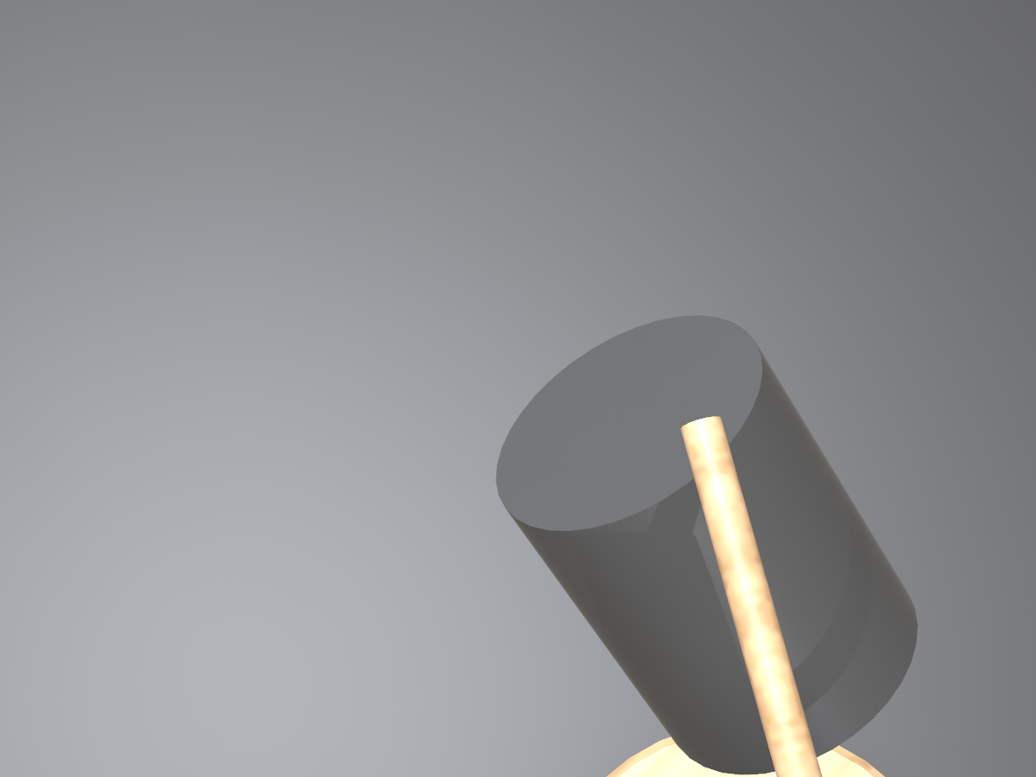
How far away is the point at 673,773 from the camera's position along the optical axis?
740 mm

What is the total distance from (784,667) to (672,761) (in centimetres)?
22.8

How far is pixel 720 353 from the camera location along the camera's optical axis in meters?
0.58

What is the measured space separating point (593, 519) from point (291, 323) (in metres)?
0.28

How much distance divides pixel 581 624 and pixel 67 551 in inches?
6.97

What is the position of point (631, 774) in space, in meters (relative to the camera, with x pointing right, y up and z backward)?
(0.037, -0.125, -0.740)

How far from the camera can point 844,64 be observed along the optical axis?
0.83 m

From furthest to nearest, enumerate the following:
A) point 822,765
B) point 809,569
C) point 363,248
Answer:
point 363,248 > point 822,765 > point 809,569

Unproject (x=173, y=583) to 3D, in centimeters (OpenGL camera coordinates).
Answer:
(-11.7, -6.6, -77.8)

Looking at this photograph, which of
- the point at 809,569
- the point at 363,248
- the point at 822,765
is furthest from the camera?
the point at 363,248

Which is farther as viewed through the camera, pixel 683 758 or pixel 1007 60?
pixel 1007 60

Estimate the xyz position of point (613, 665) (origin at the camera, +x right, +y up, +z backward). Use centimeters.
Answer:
(3.2, -9.2, -76.5)

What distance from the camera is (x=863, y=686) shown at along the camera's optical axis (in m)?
0.59

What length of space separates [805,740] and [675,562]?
6.0 centimetres

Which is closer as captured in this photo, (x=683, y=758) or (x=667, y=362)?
(x=667, y=362)

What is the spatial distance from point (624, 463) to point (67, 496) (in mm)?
290

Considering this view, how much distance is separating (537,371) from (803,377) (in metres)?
0.09

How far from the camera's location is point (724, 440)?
53.5 centimetres

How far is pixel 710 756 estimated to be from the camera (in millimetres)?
605

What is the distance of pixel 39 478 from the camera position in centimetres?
79.1

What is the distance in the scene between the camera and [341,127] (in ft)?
2.72

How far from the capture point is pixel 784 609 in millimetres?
570

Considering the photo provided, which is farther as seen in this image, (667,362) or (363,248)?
(363,248)
